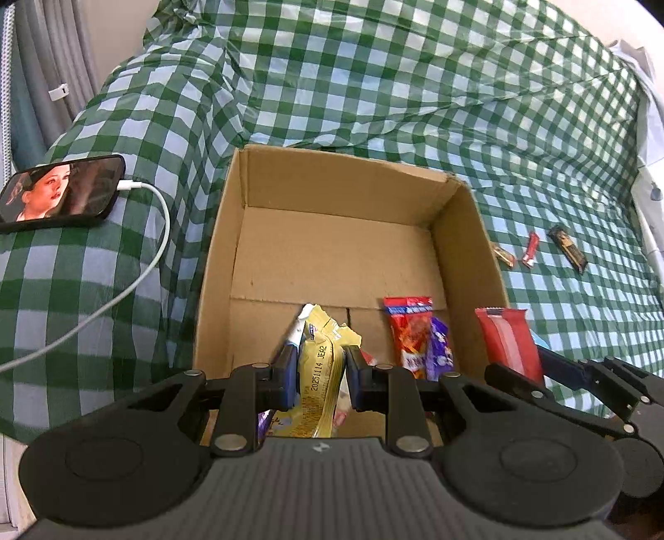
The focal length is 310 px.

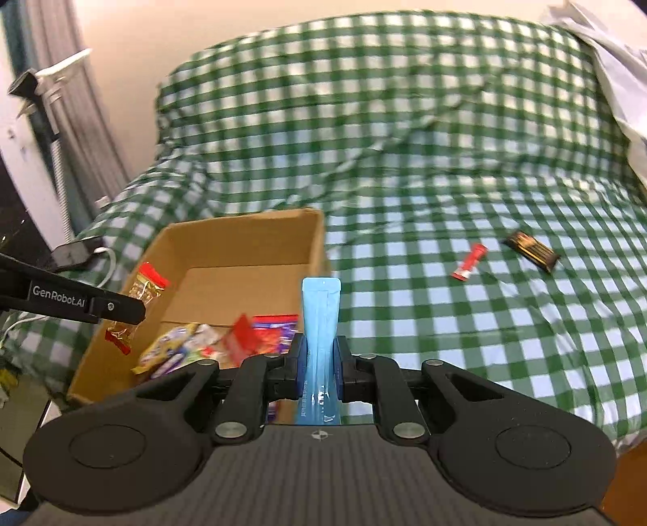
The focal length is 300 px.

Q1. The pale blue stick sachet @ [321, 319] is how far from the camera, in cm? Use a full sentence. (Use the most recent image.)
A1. The pale blue stick sachet @ [321, 319] has a depth from the camera of 14.7 centimeters.

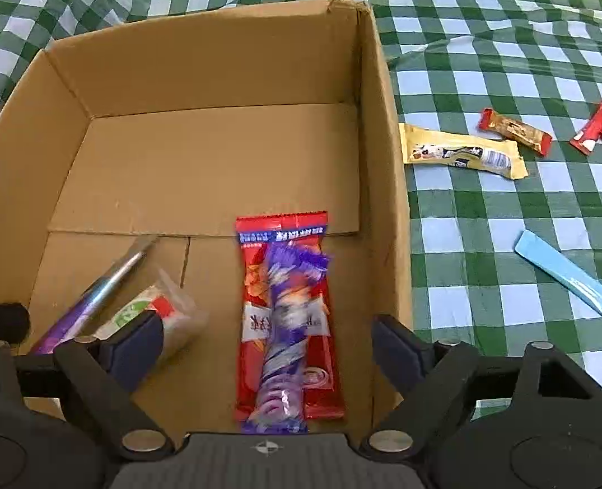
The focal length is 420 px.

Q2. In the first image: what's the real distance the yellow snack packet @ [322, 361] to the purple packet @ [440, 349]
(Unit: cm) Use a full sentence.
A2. The straight-line distance between the yellow snack packet @ [322, 361] and the purple packet @ [440, 349] is 20.6 centimeters.

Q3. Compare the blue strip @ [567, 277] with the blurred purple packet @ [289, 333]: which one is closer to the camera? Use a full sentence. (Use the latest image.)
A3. Of the blue strip @ [567, 277] and the blurred purple packet @ [289, 333], the one in front from the camera's view is the blurred purple packet.

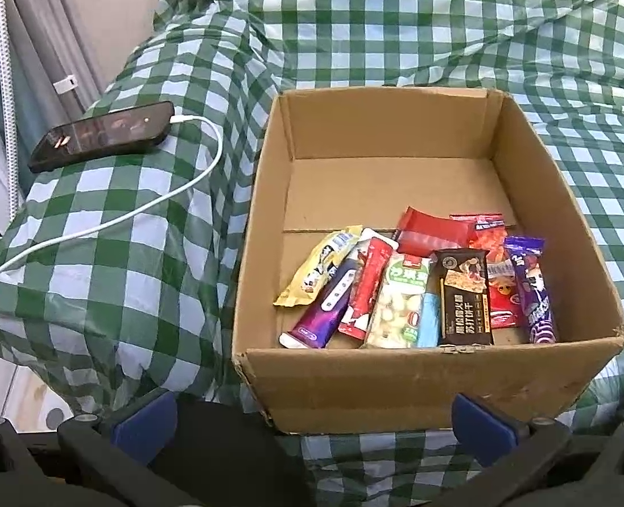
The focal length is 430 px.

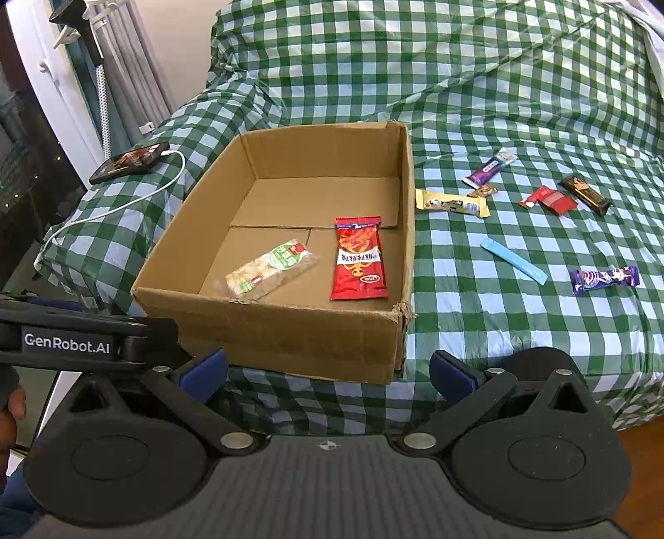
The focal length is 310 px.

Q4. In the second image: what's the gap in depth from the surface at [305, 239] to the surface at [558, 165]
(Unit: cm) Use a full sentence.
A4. The distance from the camera to the surface at [558, 165] minus the distance to the surface at [305, 239] comes out to 10.0 centimeters.

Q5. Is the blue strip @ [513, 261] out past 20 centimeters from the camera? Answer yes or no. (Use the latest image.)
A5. yes

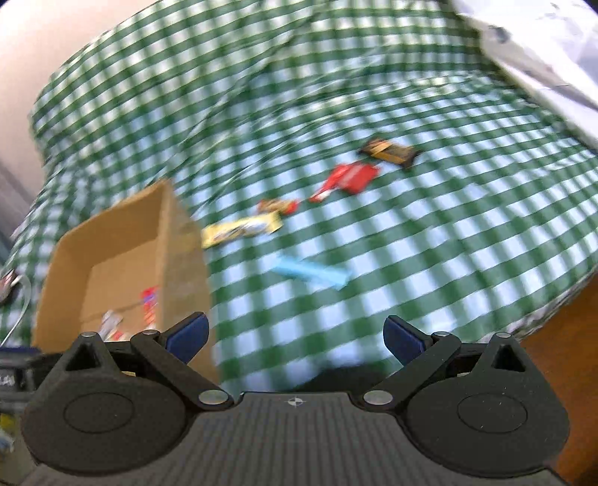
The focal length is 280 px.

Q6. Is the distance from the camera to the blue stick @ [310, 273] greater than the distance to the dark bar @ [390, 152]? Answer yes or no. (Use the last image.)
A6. no

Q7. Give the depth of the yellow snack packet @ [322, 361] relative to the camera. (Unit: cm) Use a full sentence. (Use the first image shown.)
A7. The yellow snack packet @ [322, 361] sits 14.1 centimeters from the camera.

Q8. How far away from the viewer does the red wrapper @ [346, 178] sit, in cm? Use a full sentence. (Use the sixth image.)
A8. Along the camera's viewing axis, the red wrapper @ [346, 178] is 46.5 centimeters out.

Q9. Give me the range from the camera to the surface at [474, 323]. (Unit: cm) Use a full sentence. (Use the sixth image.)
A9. In camera coordinates, the surface at [474, 323] has a depth of 28.1 centimeters.

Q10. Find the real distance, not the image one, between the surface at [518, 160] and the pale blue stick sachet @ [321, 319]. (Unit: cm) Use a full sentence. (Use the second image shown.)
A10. The distance of the surface at [518, 160] from the pale blue stick sachet @ [321, 319] is about 70.6 centimeters.

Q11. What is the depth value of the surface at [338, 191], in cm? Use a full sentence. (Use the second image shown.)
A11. The surface at [338, 191] is at a depth of 66.2 centimeters.

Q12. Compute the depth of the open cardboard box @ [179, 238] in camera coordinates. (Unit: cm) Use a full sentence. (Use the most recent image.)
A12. The camera depth at the open cardboard box @ [179, 238] is 36.0 centimeters.

